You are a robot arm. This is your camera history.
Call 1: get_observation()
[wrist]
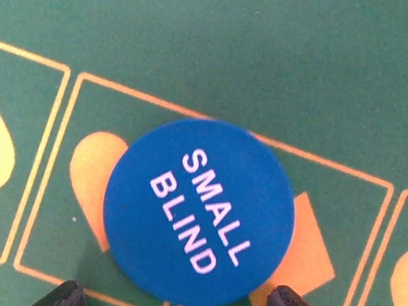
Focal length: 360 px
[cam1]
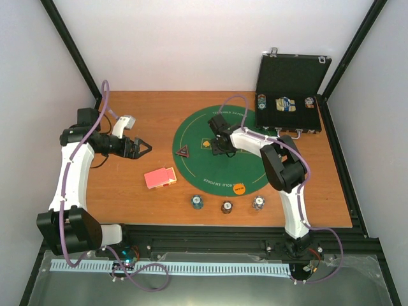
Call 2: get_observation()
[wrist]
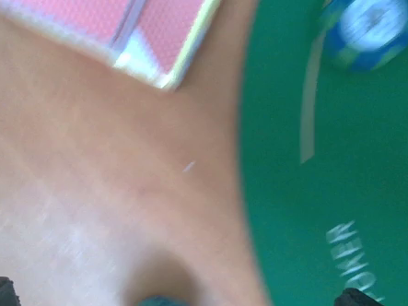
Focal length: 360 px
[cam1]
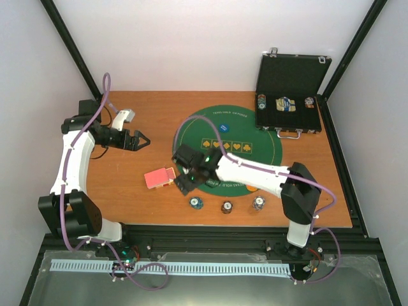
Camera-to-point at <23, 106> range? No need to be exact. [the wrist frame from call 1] Looking through the camera, the point at <23, 106> is about 9 centimeters away.
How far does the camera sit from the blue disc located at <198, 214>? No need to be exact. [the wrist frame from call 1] The blue disc located at <198, 214> appears at a camera distance of 9 centimeters.
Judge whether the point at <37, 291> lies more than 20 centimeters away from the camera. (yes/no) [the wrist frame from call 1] No.
